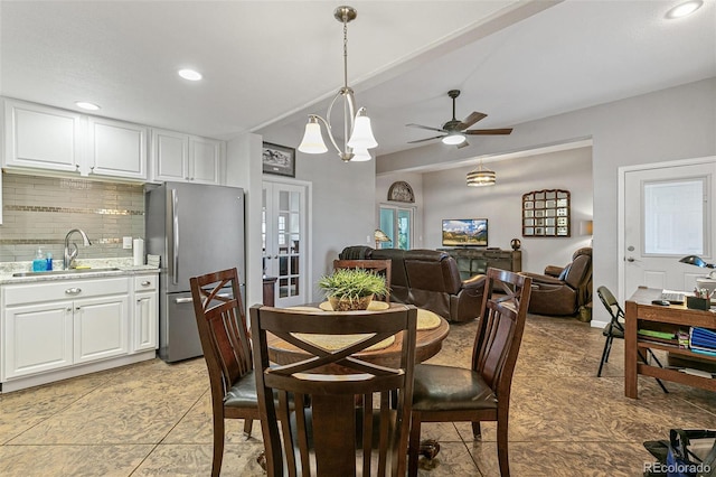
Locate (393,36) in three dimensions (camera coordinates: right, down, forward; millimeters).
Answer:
(214, -1227, 2107)

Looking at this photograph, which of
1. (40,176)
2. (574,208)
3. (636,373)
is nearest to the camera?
(636,373)

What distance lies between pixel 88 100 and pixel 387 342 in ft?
10.6

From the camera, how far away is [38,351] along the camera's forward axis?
9.04 ft

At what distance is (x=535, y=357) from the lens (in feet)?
11.3

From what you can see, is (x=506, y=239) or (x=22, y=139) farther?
(x=506, y=239)

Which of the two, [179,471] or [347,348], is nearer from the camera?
[347,348]

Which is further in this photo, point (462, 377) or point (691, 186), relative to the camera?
point (691, 186)

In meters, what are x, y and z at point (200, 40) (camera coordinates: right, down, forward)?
(-0.98, -1.23, 2.15)

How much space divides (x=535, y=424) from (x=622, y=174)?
3.52 meters

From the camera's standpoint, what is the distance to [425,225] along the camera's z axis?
9430 mm

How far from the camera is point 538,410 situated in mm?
2402

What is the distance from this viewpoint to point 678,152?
12.7 ft

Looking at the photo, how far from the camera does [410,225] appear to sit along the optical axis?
9.32m

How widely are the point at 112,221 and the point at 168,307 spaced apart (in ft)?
3.91

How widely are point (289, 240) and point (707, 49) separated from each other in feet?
16.1

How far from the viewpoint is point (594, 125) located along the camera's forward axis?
4.46 meters

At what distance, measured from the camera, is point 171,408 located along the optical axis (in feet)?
8.05

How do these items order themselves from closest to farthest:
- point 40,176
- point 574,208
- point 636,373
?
point 636,373 → point 40,176 → point 574,208

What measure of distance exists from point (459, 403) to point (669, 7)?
3.13 m

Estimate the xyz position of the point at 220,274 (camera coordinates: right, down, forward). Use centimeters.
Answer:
(-76, 20, 192)

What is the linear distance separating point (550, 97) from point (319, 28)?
132 inches

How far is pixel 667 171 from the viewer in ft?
12.9
